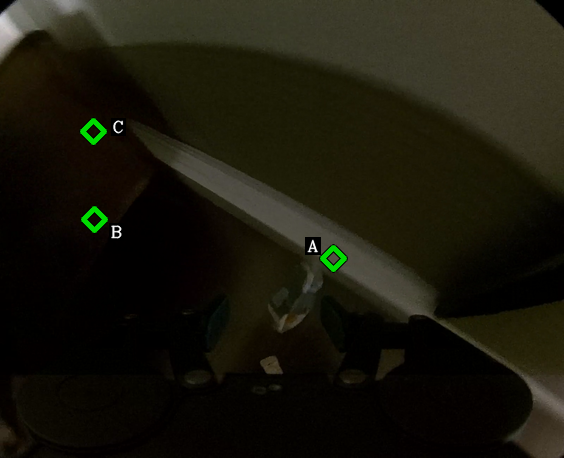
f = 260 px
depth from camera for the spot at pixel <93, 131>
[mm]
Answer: 279
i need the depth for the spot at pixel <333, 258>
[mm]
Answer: 351
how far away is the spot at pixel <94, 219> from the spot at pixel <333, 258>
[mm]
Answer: 395
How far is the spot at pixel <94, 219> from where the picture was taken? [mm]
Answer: 362
